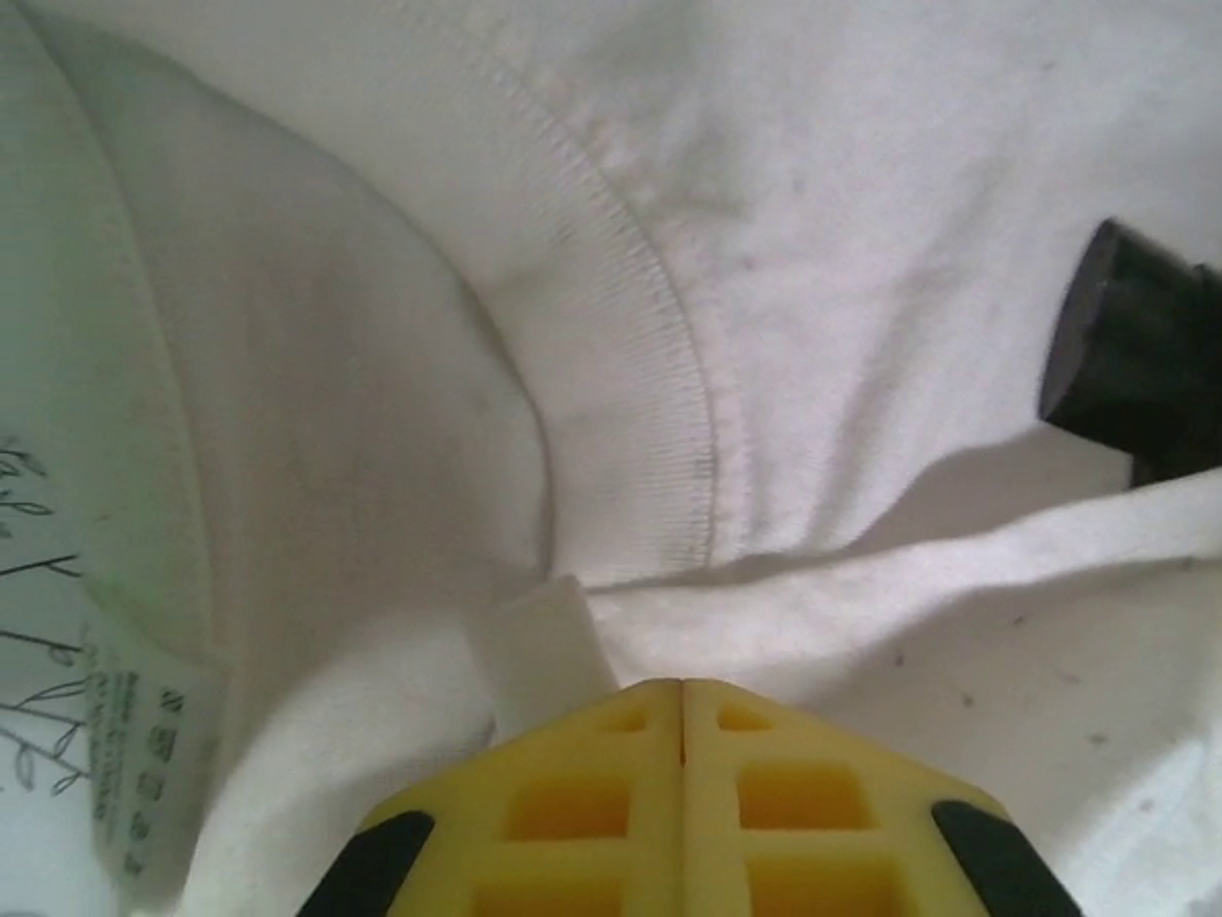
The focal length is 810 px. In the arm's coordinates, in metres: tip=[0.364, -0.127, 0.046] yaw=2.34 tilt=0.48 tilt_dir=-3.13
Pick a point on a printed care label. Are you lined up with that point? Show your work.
Printed care label: pixel (147, 751)
Going straight down, the gripper lands at: (627, 648)
Error right in the picture ≈ -0.057 m
Error up in the picture ≈ 0.003 m
Picture right, in the arm's axes = (cos(yaw), sin(yaw)) = (cos(2.34), sin(2.34)) = (-0.696, 0.718)
Picture up, in the arm's axes = (-sin(yaw), cos(yaw)) = (-0.718, -0.696)
Move = error right × picture right + error up × picture up = -0.057 × (-0.696, 0.718) + 0.003 × (-0.718, -0.696) = (0.038, -0.043) m
Target = tip + move = (0.364, -0.127) + (0.038, -0.043) = (0.402, -0.170) m
Length of the move = √(0.038² + (-0.043)²) = 0.057 m
Lined up (within 0.02 m)? 0.057 ≥ 0.02, so no
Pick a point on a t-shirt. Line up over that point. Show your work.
T-shirt: pixel (866, 235)
Going straight down, the gripper lands at: (627, 648)
Error right in the picture ≈ 0.041 m
Error up in the picture ≈ 0.059 m
Picture right, in the arm's axes = (cos(yaw), sin(yaw)) = (cos(2.34), sin(2.34)) = (-0.696, 0.718)
Picture up, in the arm's axes = (-sin(yaw), cos(yaw)) = (-0.718, -0.696)
Move = error right × picture right + error up × picture up = 0.041 × (-0.696, 0.718) + 0.059 × (-0.718, -0.696) = (-0.071, -0.012) m
Target = tip + move = (0.364, -0.127) + (-0.071, -0.012) = (0.293, -0.139) m
Length of the move = √((-0.071)² + (-0.012)²) = 0.072 m
Lined up before moving (within 0.02 m)? 0.072 ≥ 0.02, so no
